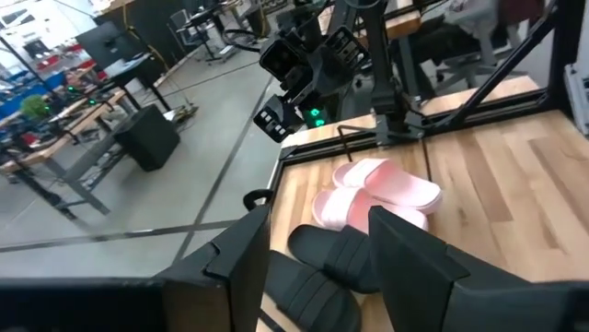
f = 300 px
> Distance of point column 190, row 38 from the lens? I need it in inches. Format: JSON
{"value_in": 211.6}
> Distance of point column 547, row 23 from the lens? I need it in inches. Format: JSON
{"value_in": 23.4}
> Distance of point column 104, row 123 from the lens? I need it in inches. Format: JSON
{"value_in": 131.5}
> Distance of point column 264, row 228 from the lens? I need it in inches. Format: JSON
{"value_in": 3.5}
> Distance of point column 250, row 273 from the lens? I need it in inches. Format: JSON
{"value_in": 3.1}
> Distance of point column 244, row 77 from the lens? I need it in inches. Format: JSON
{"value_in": 180.4}
